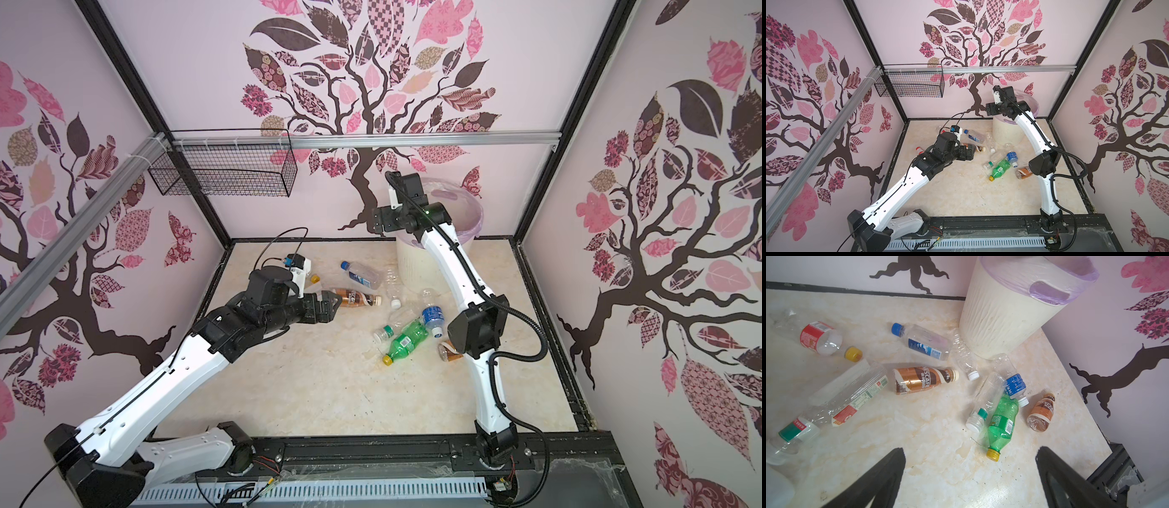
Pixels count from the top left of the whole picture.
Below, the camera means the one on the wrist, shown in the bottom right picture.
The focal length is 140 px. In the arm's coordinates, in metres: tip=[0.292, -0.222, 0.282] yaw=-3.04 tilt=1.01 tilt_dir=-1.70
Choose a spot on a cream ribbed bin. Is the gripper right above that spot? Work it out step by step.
Cream ribbed bin: at (1003, 319)
Where the gripper would land: (928, 458)
Error right in the picture: about 0.123 m
Error up in the picture: about 0.276 m
Picture right, in the arm's axes = (cos(yaw), sin(yaw)) = (cos(-3.04), sin(-3.04)) = (-0.995, -0.101)
Picture up, in the arm's axes = (-sin(yaw), cos(yaw)) = (0.101, -0.995)
Move = error right * picture right + error up * picture up = 0.123 * (-0.995, -0.101) + 0.276 * (0.101, -0.995) = (-0.095, -0.287) m
Target = tip + move = (0.292, -0.222) + (-0.095, -0.287) = (0.197, -0.509) m
Distance to move = sqrt((-0.095)^2 + (-0.287)^2) = 0.302 m
Lined up (within 0.02 m)? 0.302 >= 0.02, so no
